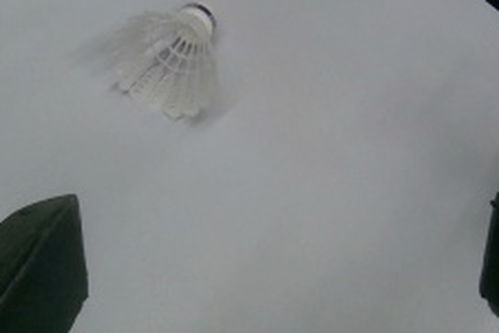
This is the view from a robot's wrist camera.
Side to side, the width of the white feathered shuttlecock at (162, 56) is about 6.4 cm.
From the lens, the white feathered shuttlecock at (162, 56) is about 30.8 cm away.
